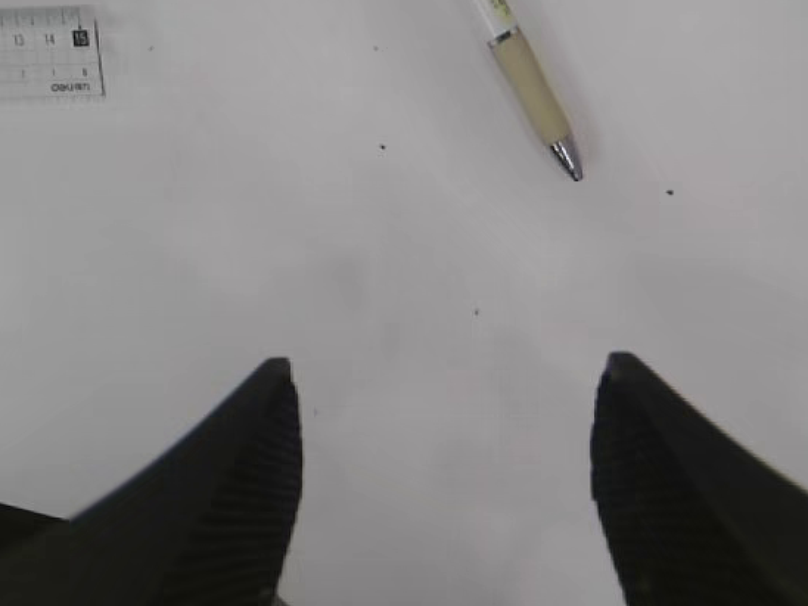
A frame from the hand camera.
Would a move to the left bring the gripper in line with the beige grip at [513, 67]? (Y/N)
N.

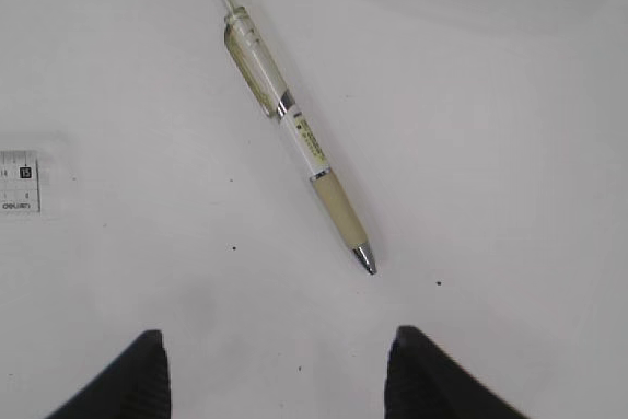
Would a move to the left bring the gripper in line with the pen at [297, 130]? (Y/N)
N.

